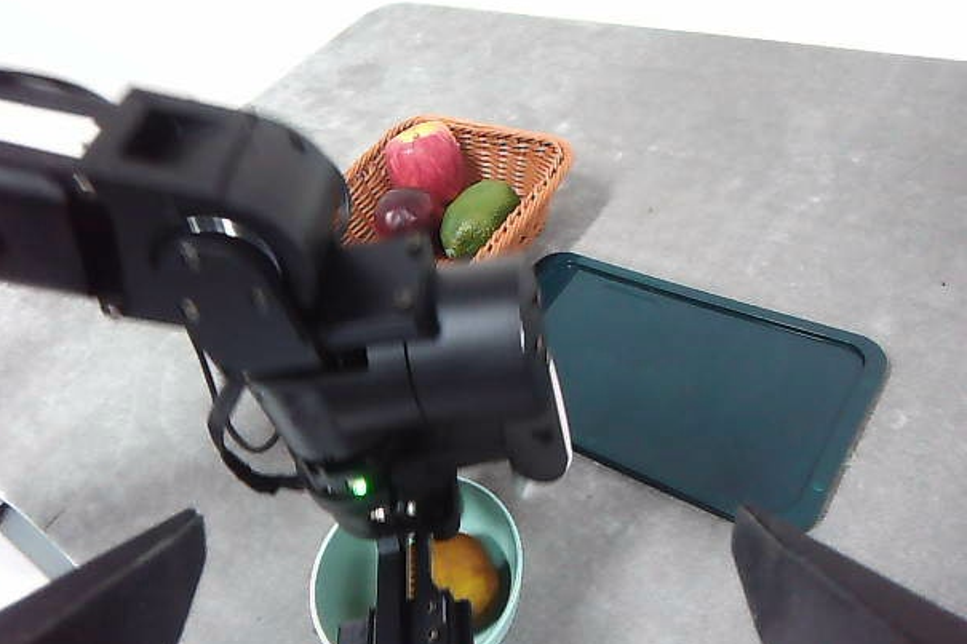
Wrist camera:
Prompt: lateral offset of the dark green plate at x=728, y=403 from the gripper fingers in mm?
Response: Maybe 171 mm to the right.

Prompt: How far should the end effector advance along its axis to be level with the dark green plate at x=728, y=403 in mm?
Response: Around 328 mm to go.

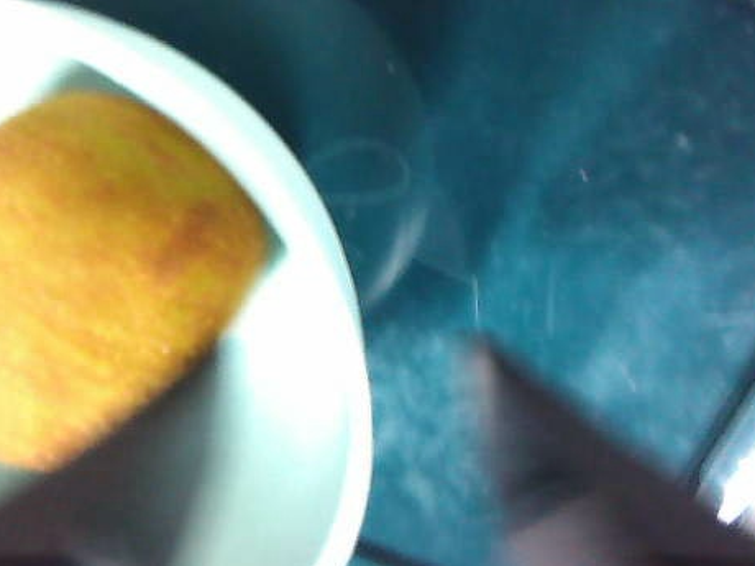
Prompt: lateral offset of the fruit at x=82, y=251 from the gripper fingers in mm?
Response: Maybe 35 mm to the left.

